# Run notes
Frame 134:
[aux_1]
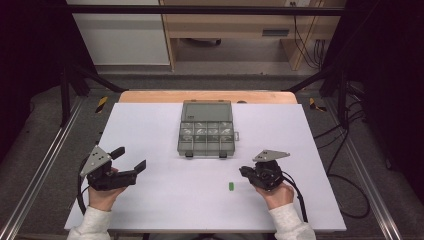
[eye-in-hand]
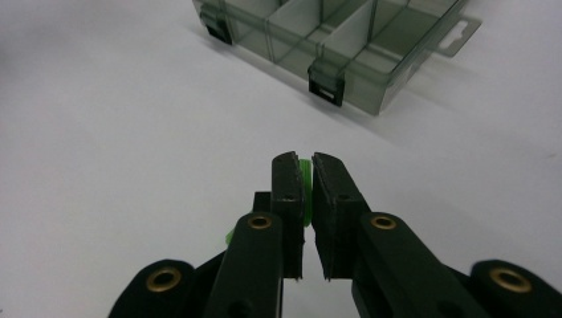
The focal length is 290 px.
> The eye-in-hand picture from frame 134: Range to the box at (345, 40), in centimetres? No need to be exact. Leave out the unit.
20
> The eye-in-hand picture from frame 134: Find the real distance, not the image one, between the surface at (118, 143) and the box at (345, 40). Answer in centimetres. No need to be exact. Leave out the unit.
18
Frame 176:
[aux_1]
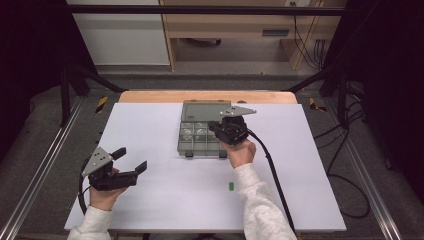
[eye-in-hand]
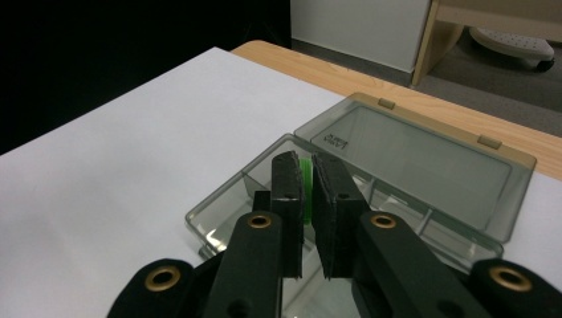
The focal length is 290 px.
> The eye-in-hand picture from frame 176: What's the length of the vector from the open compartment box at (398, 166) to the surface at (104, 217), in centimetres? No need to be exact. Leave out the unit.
30
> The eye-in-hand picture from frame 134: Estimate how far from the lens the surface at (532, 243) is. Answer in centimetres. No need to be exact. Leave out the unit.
15
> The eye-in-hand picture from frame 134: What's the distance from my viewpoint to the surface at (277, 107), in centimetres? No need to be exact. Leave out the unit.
21
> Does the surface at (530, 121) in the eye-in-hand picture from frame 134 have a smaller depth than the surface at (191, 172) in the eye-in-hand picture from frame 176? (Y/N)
Y
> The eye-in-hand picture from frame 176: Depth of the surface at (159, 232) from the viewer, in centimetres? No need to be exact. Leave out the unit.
27
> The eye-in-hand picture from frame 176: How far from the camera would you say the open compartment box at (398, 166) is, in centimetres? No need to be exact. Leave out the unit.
29
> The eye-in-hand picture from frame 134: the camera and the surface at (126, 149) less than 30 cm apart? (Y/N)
Y
